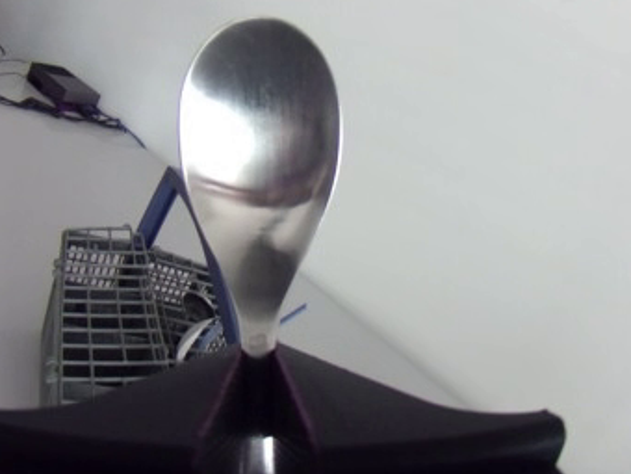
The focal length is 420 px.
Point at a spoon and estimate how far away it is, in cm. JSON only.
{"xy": [262, 121], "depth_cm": 9.3}
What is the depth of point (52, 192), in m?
0.613
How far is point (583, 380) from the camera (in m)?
0.562
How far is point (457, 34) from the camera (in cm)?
62.3
